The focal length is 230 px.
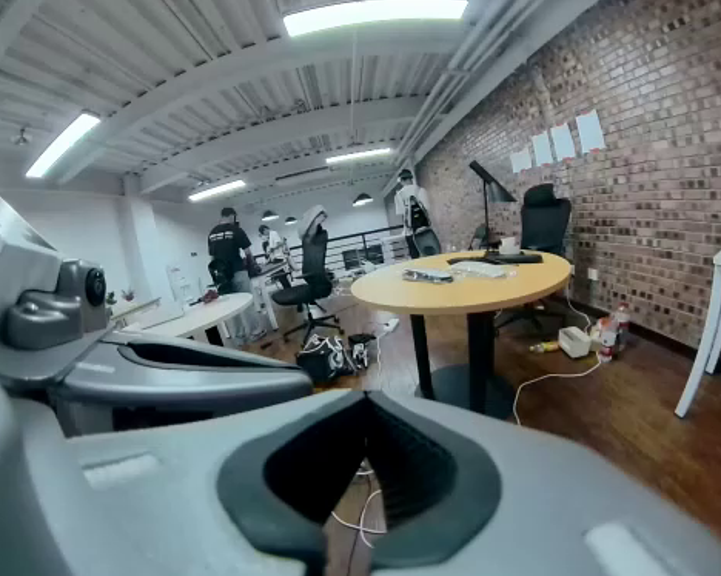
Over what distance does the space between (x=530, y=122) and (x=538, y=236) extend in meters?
1.22

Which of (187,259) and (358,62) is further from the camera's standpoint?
(187,259)

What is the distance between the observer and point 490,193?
105.8 centimetres

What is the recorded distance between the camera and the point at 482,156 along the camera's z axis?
2.63m

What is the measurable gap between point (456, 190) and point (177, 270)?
5.71 metres

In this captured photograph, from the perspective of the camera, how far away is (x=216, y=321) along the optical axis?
101.7cm

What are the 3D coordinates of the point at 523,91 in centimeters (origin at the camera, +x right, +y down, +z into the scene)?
(160.7, -193.5, 154.7)

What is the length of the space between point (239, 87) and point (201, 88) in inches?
26.28

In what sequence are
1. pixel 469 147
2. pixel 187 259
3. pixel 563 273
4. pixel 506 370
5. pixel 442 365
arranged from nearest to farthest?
pixel 563 273 < pixel 506 370 < pixel 442 365 < pixel 469 147 < pixel 187 259

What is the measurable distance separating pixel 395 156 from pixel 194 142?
3990 mm

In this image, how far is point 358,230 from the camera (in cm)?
508.9

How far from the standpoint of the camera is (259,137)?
10.240 ft

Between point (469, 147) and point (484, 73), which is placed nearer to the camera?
point (484, 73)

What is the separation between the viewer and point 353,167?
470.7cm

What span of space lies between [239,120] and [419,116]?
109.60 inches

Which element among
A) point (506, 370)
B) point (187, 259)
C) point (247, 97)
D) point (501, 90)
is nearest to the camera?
point (506, 370)

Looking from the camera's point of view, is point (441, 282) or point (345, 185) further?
point (345, 185)

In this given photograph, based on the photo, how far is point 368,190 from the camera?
4930mm

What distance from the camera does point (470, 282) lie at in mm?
790

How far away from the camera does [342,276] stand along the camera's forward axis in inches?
201.29

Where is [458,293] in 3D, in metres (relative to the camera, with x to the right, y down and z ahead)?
(0.320, 0.020, 0.723)

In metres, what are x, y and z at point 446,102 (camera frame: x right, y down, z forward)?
(1.211, -2.643, 2.618)

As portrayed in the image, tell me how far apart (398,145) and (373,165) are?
2.585ft
